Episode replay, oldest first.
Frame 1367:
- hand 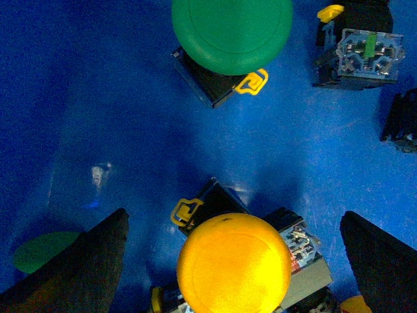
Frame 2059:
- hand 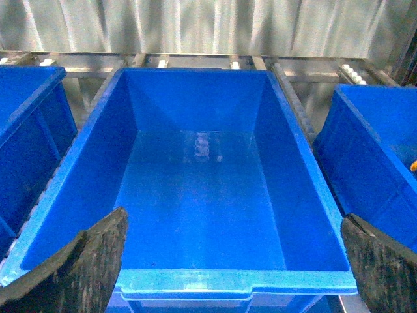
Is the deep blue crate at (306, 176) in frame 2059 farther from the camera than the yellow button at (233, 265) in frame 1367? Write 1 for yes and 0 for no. 1
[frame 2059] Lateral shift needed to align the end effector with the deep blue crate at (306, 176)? 13cm right
